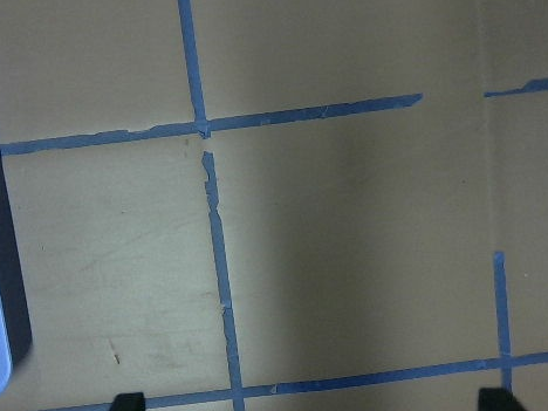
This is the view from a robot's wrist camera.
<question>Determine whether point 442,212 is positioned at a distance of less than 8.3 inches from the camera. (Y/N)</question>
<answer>N</answer>
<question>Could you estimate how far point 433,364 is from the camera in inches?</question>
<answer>19.0</answer>
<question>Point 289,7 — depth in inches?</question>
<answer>17.4</answer>
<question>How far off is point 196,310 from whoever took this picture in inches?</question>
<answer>18.7</answer>
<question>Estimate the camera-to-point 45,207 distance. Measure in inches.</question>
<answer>18.1</answer>
